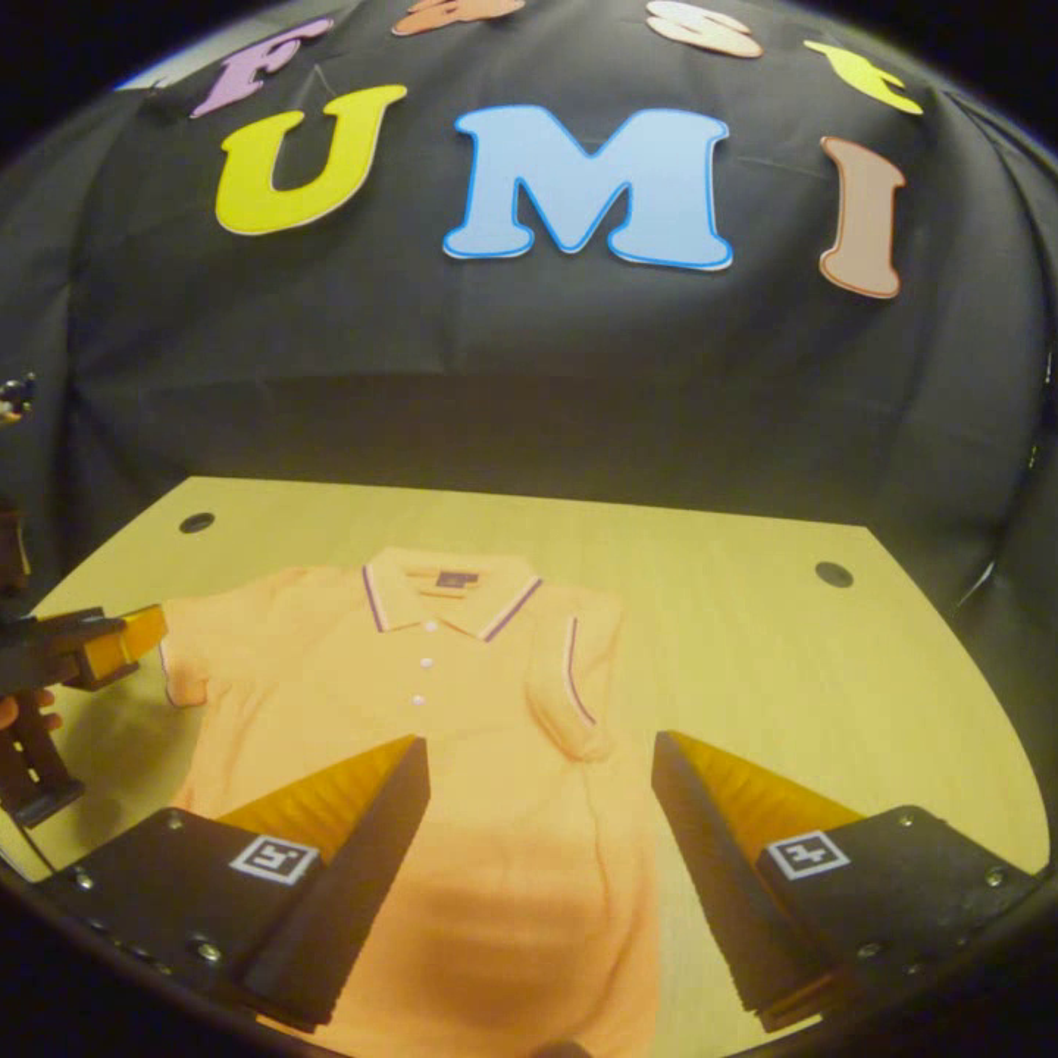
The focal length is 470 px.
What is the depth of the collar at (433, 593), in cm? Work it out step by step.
True size ≈ 14.6 cm
Opposite edges: (366, 588), (526, 600)
Size in pixels = √((526 - 366)² + (600 - 588)²) = 160 px
Distance = focal length · true size / size in pixels = 470 · 14.6 / 160 = 42.9 cm
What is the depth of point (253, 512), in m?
0.527
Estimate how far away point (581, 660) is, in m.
0.340
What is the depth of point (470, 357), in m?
0.519
